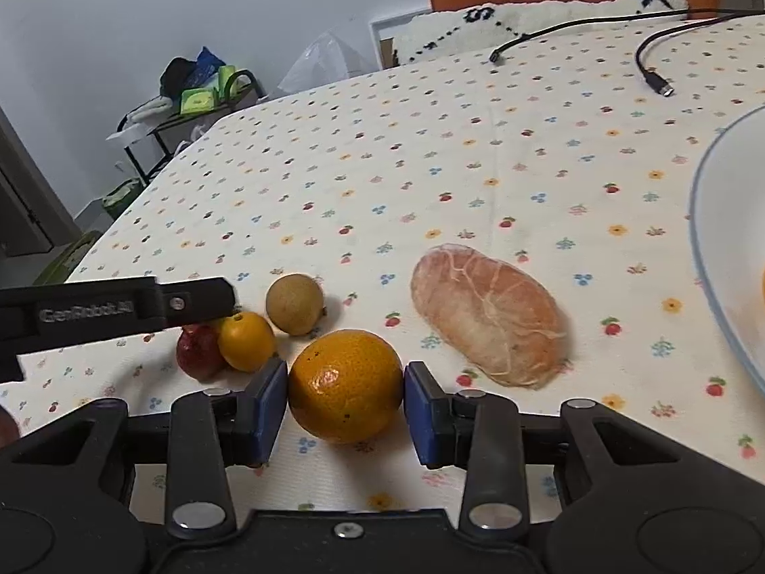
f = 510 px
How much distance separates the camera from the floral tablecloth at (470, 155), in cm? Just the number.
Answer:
28.8
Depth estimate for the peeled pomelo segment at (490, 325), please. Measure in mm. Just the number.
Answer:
169
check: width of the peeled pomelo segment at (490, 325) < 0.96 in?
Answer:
no
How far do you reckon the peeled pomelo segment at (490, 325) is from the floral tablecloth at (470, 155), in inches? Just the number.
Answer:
5.7
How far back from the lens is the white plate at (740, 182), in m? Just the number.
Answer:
0.149
